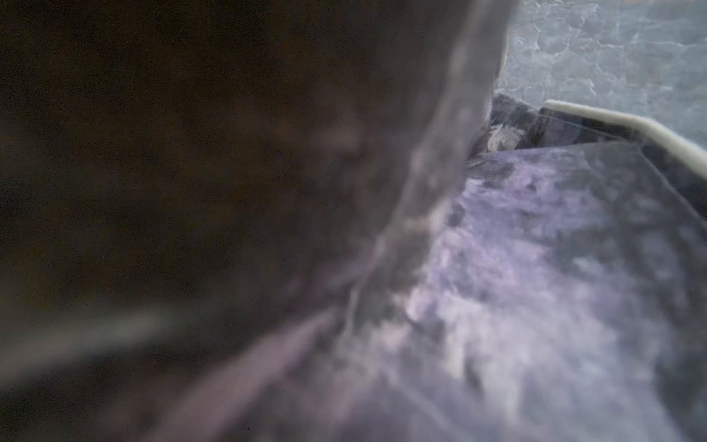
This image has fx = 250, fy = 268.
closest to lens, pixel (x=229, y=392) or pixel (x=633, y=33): Pixel (x=229, y=392).
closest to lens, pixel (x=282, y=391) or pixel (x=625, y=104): Pixel (x=282, y=391).
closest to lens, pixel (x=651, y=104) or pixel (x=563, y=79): Pixel (x=651, y=104).
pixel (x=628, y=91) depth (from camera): 17.3 cm.
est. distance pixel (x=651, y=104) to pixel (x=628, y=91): 1.5 cm.
